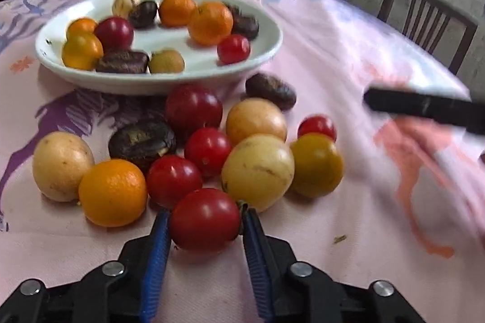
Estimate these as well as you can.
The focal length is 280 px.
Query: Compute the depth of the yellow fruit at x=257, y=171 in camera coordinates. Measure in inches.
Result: 5.1
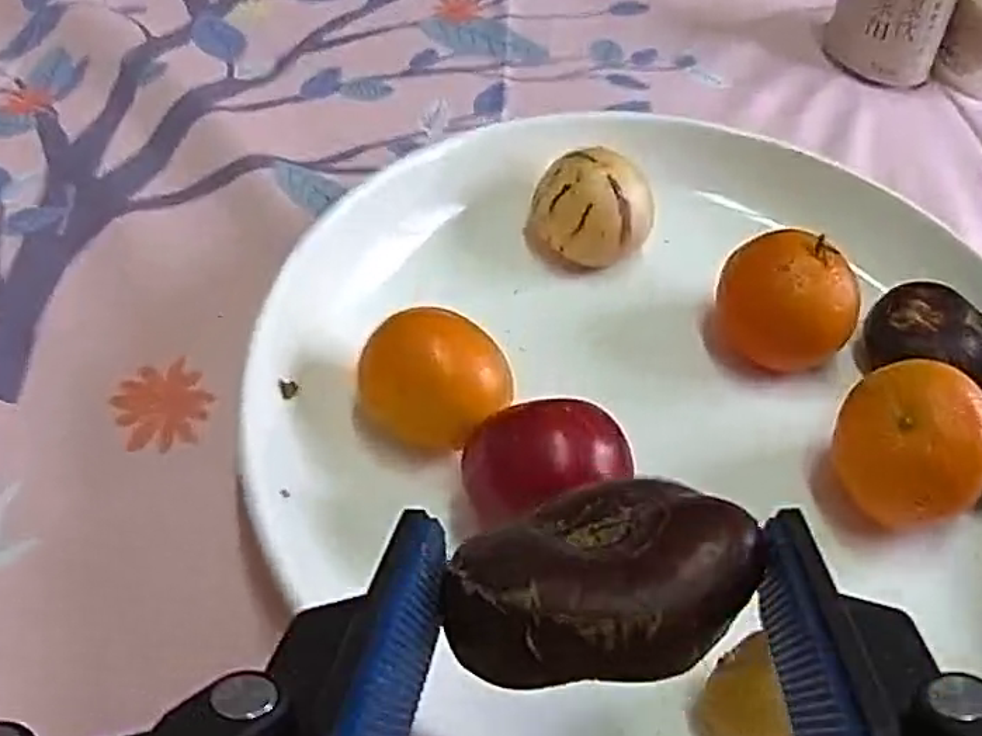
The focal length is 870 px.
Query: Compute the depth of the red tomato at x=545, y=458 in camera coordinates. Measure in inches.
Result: 7.7
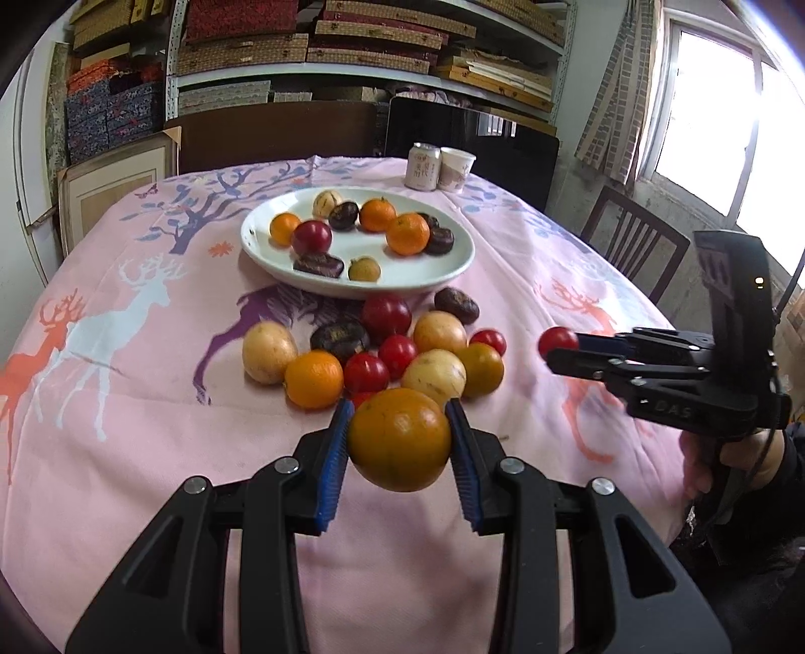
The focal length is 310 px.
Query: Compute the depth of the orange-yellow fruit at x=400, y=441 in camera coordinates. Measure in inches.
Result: 3.7
